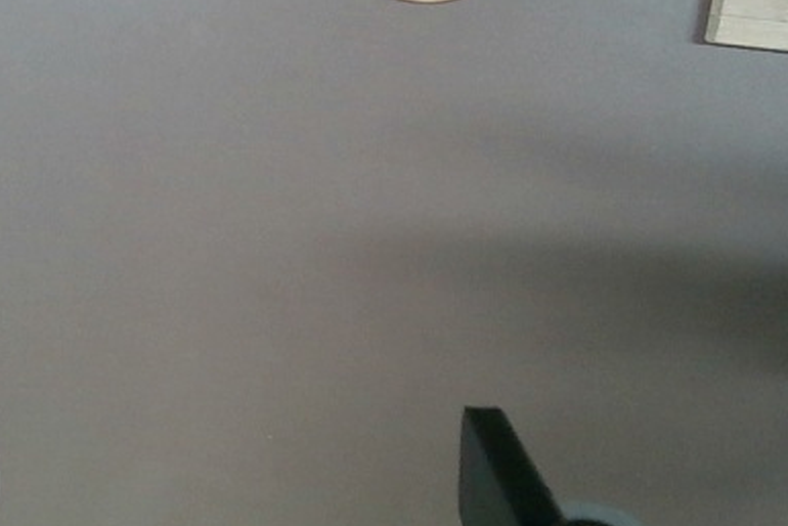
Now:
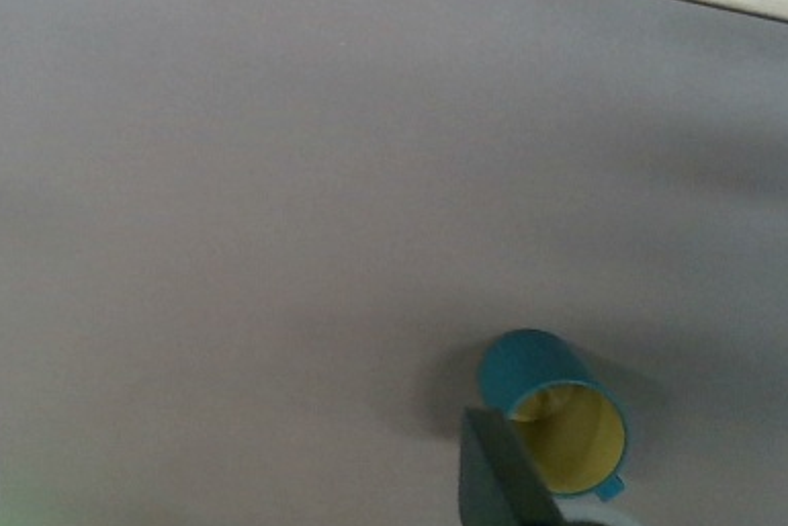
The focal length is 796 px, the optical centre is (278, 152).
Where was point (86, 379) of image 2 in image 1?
[423, 483]
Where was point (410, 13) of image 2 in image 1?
[718, 113]
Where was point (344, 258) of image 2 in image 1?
[665, 344]
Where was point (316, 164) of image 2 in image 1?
[634, 261]
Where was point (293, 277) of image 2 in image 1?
[617, 367]
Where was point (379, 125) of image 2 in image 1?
[693, 219]
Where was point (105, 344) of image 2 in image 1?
[439, 449]
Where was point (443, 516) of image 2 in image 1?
out of view
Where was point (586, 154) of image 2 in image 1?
out of view
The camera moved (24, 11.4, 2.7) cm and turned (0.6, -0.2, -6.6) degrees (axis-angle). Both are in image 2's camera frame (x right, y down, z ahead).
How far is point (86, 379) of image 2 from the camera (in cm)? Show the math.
Match in image 1: (423, 483)
Lens distortion: small
Without the rotation = (423, 483) rotated by (-0.6, 0.2, 6.6) degrees = (387, 508)
Shift in x = 387 - 86 = 301 px
Pixels from centre = 387 - 278 = 109 px
Depth = (focal length · move right - pixels from centre · move ahead) / shift = (796 · 24 - 109 · 2.7) / 301 = (19104 - 294.3) / 301 = 18809.7 / 301 = 62.5 cm
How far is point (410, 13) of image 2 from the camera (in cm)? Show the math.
Match in image 1: (718, 113)
Lens distortion: small
Without the rotation = (718, 113) rotated by (-0.6, 0.2, 6.6) degrees = (723, 172)
Shift in x = 723 - 410 = 313 px
Pixels from centre = 723 - 278 = 445 px
Depth = (focal length · move right - pixels from centre · move ahead) / shift = (796 · 24 - 445 · 2.7) / 313 = (19104 - 1201.5) / 313 = 17902.5 / 313 = 57.2 cm
